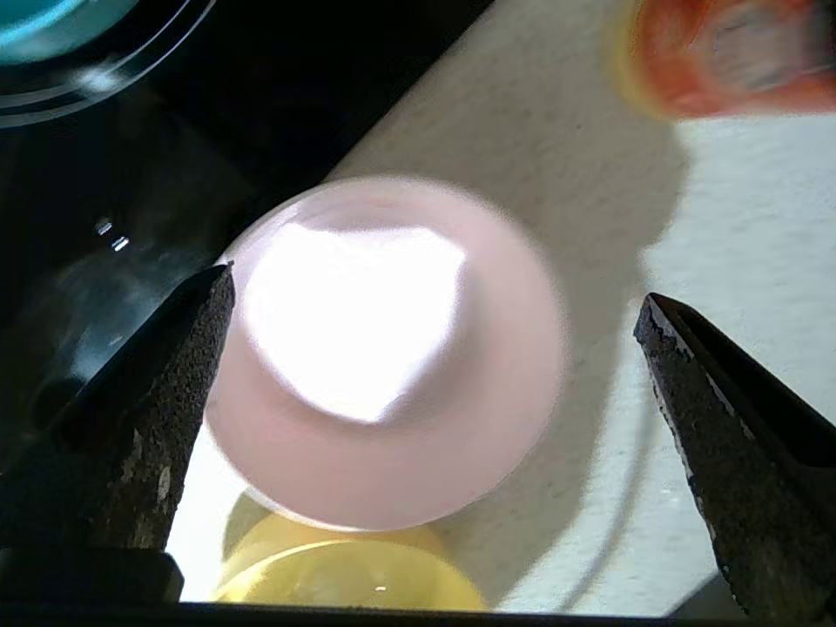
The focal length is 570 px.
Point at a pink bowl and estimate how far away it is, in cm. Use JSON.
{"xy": [436, 452], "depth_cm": 22.1}
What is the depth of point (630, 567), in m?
0.290
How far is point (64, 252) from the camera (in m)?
0.192
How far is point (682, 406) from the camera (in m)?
0.098
